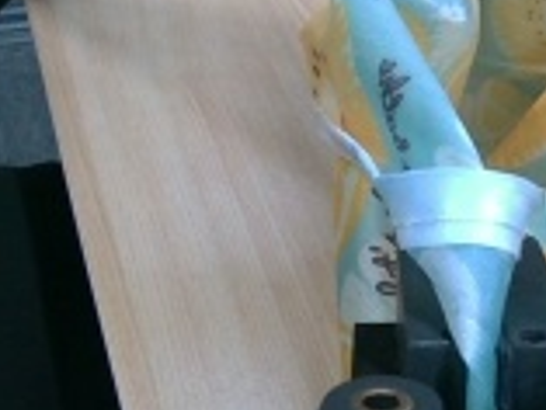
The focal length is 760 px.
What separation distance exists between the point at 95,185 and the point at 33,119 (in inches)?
40.27

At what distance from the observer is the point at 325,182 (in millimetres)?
289

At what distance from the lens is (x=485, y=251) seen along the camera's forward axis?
3.50 inches

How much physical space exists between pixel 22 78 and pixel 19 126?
0.384ft

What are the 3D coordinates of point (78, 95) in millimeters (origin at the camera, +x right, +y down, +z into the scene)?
(-75, -43, 319)

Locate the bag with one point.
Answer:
(530, 39)

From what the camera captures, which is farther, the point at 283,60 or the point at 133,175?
the point at 283,60

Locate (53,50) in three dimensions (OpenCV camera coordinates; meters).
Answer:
(-0.090, -0.065, 0.338)

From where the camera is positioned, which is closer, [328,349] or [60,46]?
[328,349]

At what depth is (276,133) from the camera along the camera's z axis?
30.7 centimetres

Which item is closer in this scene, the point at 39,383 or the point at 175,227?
the point at 175,227

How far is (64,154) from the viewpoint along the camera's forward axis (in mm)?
298

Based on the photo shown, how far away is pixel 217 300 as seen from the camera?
252 millimetres

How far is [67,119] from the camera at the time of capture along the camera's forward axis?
310 millimetres

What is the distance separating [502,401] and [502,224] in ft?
0.075

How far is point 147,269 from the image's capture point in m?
0.260

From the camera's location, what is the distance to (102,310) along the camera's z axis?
0.250m

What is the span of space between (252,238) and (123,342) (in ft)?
0.186
